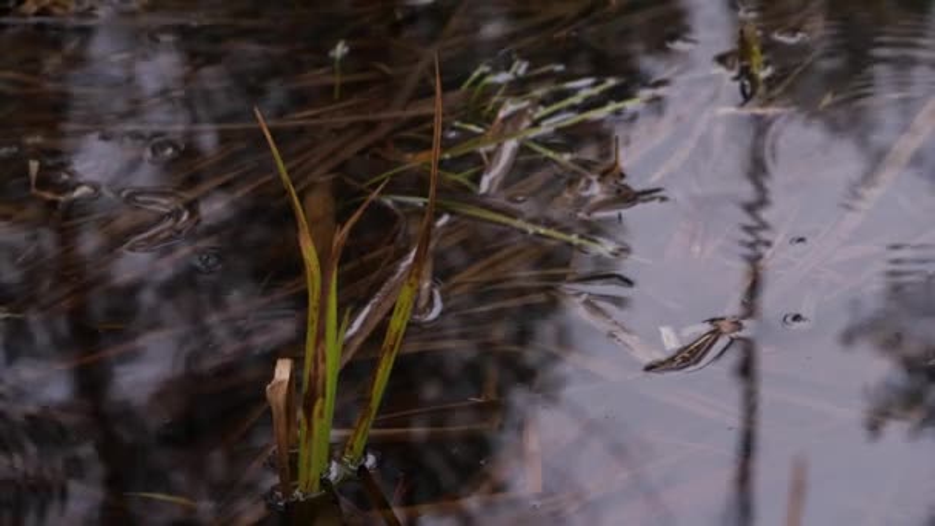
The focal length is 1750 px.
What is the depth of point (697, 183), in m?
1.421
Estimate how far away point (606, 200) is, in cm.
140.9
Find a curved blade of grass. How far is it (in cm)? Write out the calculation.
Pixel: (403, 302)
Edge pixels: (354, 465), (437, 56)
Size in the image = sqrt((437 - 354)**2 + (465 - 56)**2) = 417 px
Real size ~ 26.2 cm
Depth = focal length * real size / size in the image = 1750 * 26.2 / 417 = 110.0 cm
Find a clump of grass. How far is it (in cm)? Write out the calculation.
Pixel: (334, 336)
Edge pixels: (300, 492), (435, 59)
Size in the image = sqrt((435 - 300)**2 + (492 - 59)**2) = 454 px
Real size ~ 27.8 cm
Depth = focal length * real size / size in the image = 1750 * 27.8 / 454 = 107.2 cm
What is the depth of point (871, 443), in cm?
111.6
